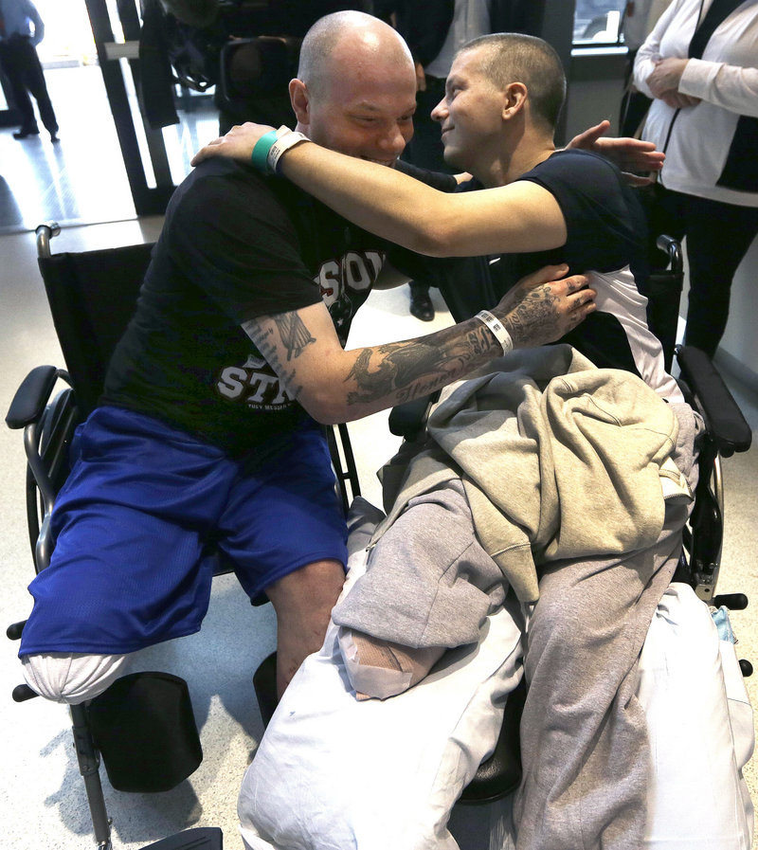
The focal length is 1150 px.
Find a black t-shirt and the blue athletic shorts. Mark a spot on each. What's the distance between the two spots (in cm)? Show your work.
Black t-shirt: at (228, 287), depth: about 164.2 cm
Blue athletic shorts: at (172, 530), depth: about 176.8 cm
Offset in the image plane: about 37.2 cm
Depth offset = 176.8 - 164.2 = 12.6 cm
Total distance = sqrt(offset in the image plane^2 + depth offset^2) = sqrt(37.2^2 + 12.6^2) = 39.3 cm
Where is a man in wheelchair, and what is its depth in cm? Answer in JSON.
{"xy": [246, 391], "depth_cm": 182.7}
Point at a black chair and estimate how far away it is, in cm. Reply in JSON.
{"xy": [704, 509], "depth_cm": 174.9}
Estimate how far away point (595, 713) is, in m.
1.47
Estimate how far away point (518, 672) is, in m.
1.58
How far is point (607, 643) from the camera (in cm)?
150.6
